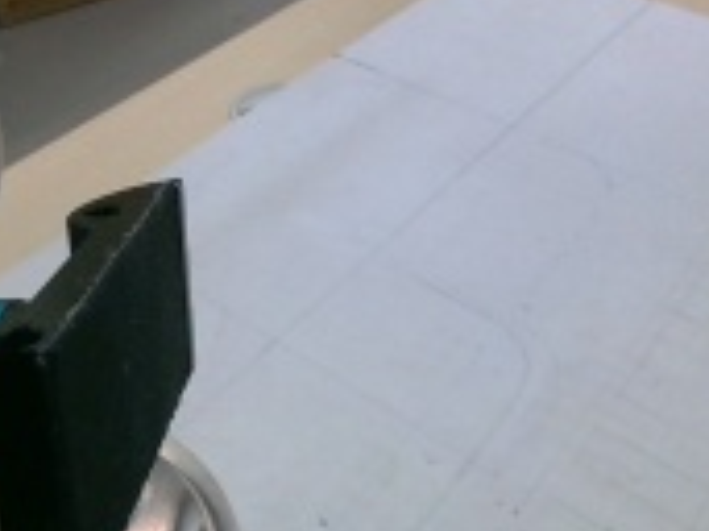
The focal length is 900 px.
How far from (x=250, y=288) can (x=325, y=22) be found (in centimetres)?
28.2

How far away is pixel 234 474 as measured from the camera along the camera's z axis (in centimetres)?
35.0

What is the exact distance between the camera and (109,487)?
84mm

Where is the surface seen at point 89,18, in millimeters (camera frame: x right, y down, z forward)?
(-561, -524, 1888)

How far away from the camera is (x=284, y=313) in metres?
0.409

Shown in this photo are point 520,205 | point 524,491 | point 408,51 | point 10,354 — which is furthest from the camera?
point 408,51

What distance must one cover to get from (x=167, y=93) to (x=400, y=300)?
0.247 m

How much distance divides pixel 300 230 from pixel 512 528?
182mm

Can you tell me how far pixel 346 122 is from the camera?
515mm

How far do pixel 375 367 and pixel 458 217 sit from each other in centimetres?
10.6

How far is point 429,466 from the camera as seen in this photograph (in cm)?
35.3

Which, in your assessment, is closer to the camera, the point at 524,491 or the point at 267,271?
the point at 524,491

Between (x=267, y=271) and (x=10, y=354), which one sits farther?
(x=267, y=271)

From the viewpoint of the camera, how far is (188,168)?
0.482m

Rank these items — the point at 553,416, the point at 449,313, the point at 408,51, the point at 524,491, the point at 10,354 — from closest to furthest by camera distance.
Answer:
1. the point at 10,354
2. the point at 524,491
3. the point at 553,416
4. the point at 449,313
5. the point at 408,51

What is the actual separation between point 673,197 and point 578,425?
0.530 feet

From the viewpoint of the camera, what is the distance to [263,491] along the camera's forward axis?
0.345 metres

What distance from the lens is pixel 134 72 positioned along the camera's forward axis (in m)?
1.741

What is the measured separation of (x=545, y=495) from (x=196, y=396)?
0.472 ft

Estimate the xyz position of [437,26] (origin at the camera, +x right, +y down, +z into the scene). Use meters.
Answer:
(0.056, -0.161, 0.594)

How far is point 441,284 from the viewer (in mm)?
423

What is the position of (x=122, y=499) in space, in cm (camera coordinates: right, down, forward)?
(-2.2, 2.2, 8.7)

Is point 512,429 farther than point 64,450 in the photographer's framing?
Yes
